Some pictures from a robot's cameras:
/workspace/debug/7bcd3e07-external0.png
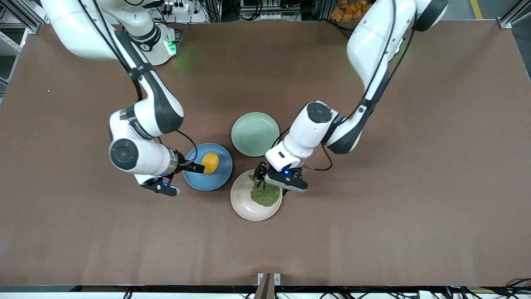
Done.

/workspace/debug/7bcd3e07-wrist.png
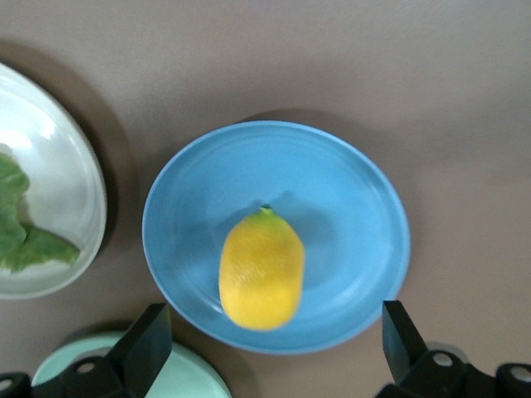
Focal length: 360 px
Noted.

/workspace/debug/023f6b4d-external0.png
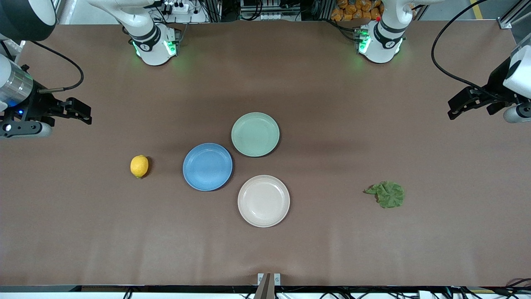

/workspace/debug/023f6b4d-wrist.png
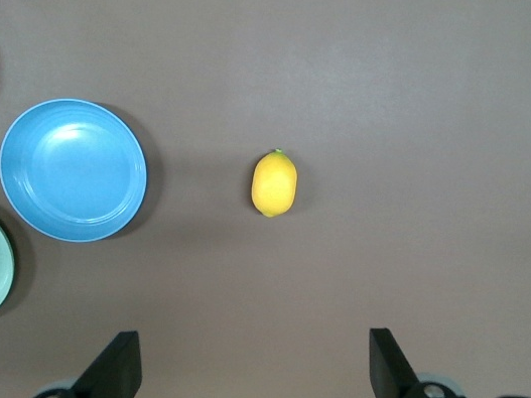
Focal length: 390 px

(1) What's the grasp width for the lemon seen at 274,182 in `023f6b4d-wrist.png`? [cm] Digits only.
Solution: 6.0
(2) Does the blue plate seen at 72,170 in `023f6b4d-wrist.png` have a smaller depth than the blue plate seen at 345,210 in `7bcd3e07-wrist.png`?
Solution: nope
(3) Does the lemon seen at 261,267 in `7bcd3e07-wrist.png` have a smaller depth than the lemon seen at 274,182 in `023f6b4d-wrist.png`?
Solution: yep
